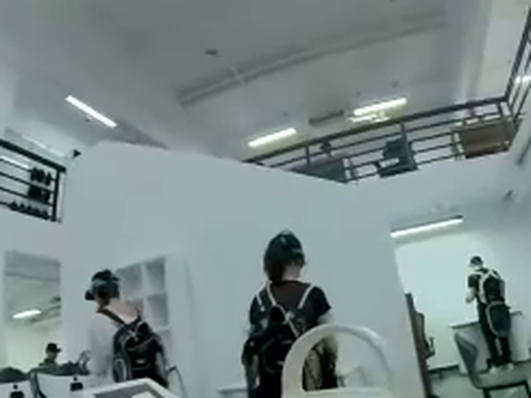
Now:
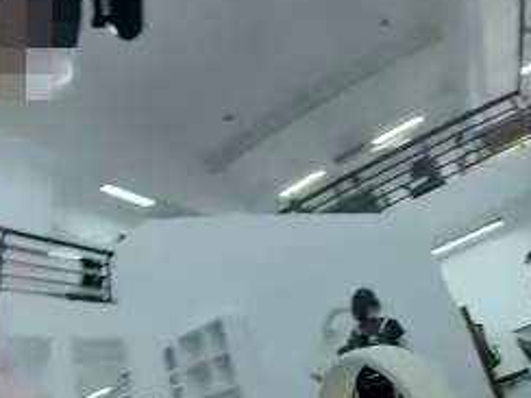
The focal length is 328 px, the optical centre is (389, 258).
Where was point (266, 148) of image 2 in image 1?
[244, 94]
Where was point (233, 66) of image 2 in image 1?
[231, 2]
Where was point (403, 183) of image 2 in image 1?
[374, 160]
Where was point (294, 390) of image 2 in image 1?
[227, 344]
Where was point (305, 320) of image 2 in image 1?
[248, 276]
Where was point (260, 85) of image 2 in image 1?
[252, 28]
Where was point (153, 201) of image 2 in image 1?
[115, 123]
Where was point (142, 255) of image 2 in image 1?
[95, 176]
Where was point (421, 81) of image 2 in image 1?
[414, 63]
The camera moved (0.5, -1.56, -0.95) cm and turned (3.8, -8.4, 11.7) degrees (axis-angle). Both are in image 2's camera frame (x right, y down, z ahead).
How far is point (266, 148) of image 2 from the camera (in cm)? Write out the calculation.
Same point in image 1: (244, 94)
Lens distortion: too large to triangulate
Depth by eye ≈ 648.7 cm
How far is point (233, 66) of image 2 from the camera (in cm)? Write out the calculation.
Same point in image 1: (231, 2)
Lens distortion: too large to triangulate
Depth by eye ≈ 450.3 cm
